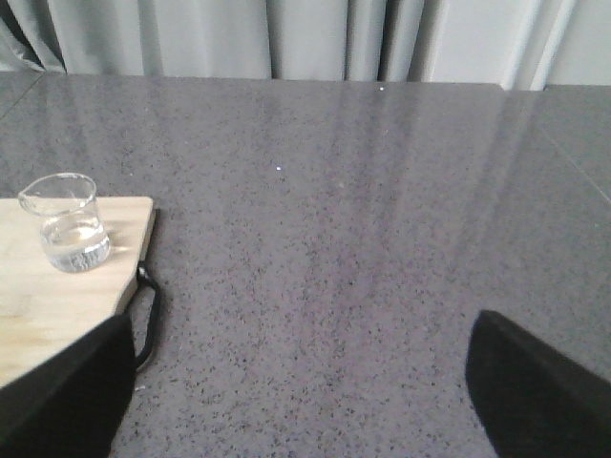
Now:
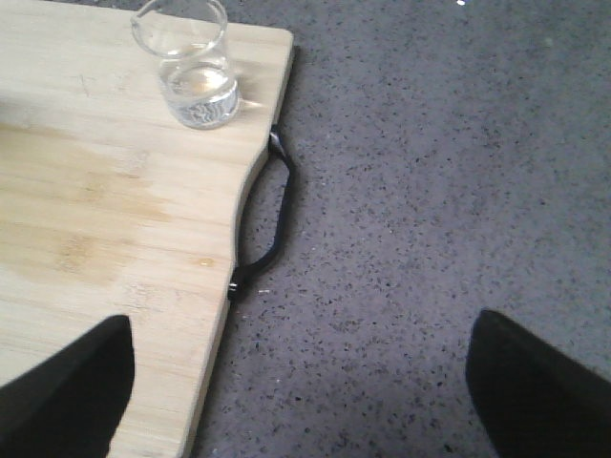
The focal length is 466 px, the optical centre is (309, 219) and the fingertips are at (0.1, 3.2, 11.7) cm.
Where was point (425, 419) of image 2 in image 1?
[283, 453]
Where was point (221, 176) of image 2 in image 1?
[95, 303]
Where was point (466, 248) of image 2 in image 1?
[301, 323]
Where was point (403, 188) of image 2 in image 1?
[250, 290]
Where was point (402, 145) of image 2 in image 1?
[246, 262]
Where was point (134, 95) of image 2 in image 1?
[17, 257]
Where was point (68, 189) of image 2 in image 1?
out of view
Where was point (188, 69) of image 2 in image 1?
[65, 229]
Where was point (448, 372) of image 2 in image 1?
[298, 414]
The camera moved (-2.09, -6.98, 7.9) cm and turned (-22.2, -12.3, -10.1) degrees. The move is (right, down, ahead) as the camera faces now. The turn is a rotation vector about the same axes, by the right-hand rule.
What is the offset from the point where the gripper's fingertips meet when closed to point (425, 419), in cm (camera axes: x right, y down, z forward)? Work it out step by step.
Match in image 1: (283, 453)
Lens distortion: small
Without the rotation = (283, 453) rotated by (22.2, 12.3, 10.1) degrees = (360, 257)
Disparity in y = 257 - 419 = -162 px
Pixels from centre = 257 - 219 = 38 px
Depth = (focal length · move down - pixels from centre · move ahead) / disparity = (466 · (-6.98) - 38 · 7.9) / (-162) = (-3252.68 - 300.2) / (-162) = -3552.88 / (-162) = 21.9 cm
Right of the camera = (x - centre x) · depth / focal length = (425 - 309) · 21.9 / 466 = 5.5 cm
Down from the camera = (y - centre y) · depth / focal length = (419 - 219) · 21.9 / 466 = 9.4 cm
Offset = (right, down, depth) - fingertips = (5.5, 9.4, 21.9) - (0.1, 3.2, 11.7) = (5.4, 6.2, 10.2) cm
Would closing now pinch that exact spot? no
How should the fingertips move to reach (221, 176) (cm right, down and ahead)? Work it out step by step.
Match in image 1: (95, 303)
Lens distortion: small
Without the rotation = (95, 303) rotated by (22.2, 12.3, 10.1) degrees = (210, 92)
Disparity in y = 92 - 176 = -84 px
Pixels from centre = 92 - 219 = -127 px
Depth = (focal length · move down - pixels from centre · move ahead) / disparity = (466 · (-6.98) - (-127) · 7.9) / (-84) = (-3252.68 - (-1003.3)) / (-84) = -2249.38 / (-84) = 26.8 cm
Right of the camera = (x - centre x) · depth / focal length = (221 - 309) · 26.8 / 466 = -5.1 cm
Down from the camera = (y - centre y) · depth / focal length = (176 - 219) · 26.8 / 466 = -2.5 cm
Offset = (right, down, depth) - fingertips = (-5.1, -2.5, 26.8) - (0.1, 3.2, 11.7) = (-5.2, -5.7, 15.1) cm
Would closing now pinch that exact spot? no
